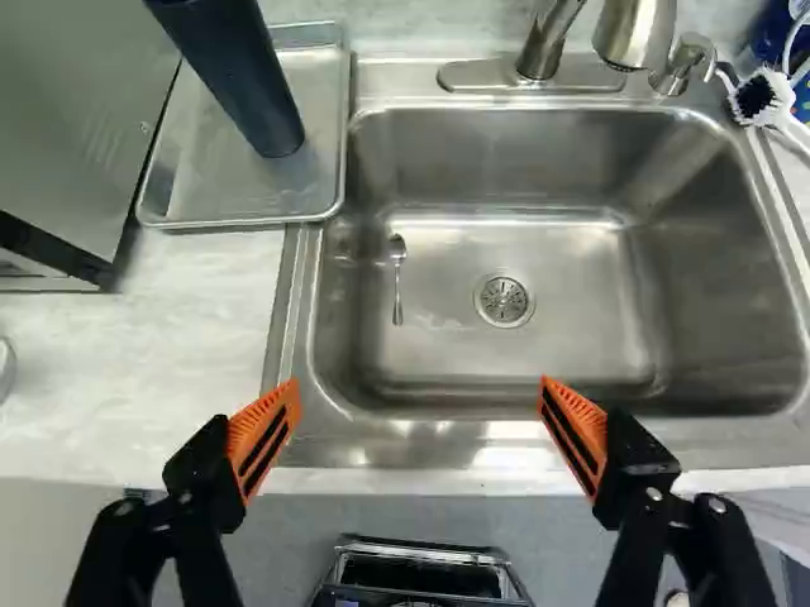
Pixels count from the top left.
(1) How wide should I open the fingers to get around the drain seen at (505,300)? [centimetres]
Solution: 10.0 centimetres
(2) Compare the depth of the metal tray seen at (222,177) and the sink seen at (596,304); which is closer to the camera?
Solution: The metal tray
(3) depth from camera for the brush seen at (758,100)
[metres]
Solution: 0.370 metres
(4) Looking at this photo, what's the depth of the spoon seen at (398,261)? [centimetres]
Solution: 56.8 centimetres
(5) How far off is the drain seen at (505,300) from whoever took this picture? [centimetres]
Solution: 55.7 centimetres
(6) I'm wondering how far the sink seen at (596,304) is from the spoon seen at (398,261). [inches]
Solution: 14.6 inches
